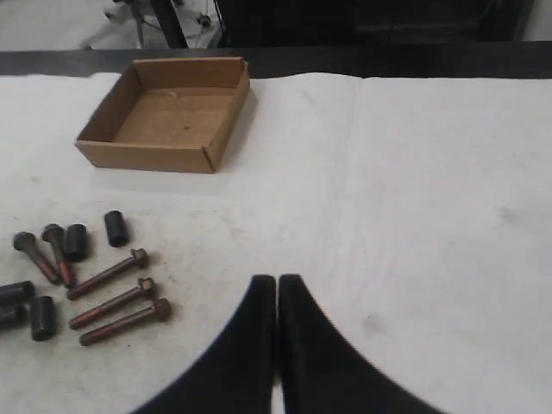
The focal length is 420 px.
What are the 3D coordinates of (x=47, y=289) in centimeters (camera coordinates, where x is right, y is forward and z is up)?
(-20.9, 39.2, -9.2)

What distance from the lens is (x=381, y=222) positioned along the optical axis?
1.227 ft

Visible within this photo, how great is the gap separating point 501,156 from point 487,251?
0.103 metres

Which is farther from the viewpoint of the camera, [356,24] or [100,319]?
[356,24]

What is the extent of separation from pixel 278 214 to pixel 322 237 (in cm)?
5.0

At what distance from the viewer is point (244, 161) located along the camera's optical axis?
0.454m

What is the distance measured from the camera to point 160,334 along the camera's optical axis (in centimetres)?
34.6

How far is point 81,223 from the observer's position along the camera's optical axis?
17.19 inches

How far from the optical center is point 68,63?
2.166ft

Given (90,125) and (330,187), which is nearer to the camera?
(330,187)

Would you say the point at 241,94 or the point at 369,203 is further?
the point at 241,94

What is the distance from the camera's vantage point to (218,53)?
60.3 centimetres

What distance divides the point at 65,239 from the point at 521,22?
1.309m

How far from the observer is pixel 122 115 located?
1.743 ft

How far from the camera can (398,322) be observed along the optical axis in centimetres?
31.8

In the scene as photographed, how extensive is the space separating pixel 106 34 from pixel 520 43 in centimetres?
216.6

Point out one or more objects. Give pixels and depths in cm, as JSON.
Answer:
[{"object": "bolts", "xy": [113, 303], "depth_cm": 35.9}]

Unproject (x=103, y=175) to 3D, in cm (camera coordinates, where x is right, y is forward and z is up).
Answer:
(-19.2, 47.7, 1.4)
